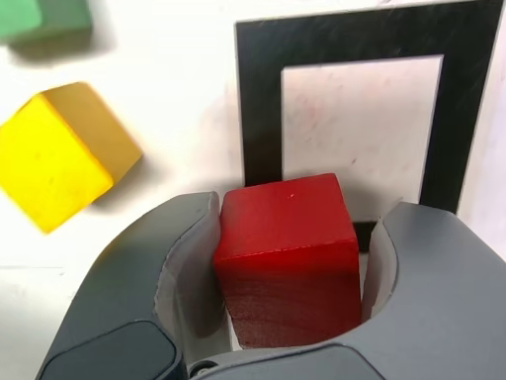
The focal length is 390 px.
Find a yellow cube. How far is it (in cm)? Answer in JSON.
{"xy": [64, 148], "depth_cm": 13.8}
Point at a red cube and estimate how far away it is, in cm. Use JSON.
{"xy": [286, 254], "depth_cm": 10.8}
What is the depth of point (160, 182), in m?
0.184
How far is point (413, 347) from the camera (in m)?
0.060
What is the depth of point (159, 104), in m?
0.167
